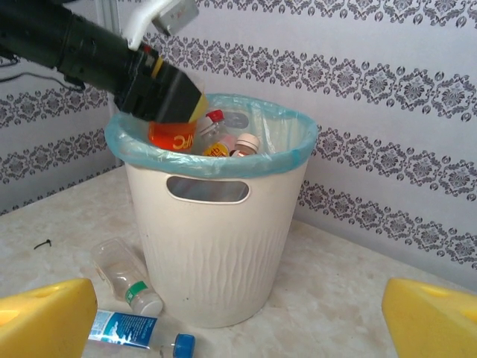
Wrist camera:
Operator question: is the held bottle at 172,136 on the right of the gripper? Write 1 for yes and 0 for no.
0
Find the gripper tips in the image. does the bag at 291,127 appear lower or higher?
Higher
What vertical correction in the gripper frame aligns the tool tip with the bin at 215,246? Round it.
16 centimetres down
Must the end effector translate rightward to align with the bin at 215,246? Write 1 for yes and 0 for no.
0
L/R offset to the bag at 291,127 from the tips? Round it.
8 centimetres right
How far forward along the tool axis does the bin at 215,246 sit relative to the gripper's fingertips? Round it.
Around 22 centimetres
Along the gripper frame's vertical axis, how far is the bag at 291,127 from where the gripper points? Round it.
5 centimetres down
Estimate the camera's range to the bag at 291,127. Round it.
Around 46 centimetres
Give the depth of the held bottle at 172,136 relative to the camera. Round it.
Around 33 centimetres
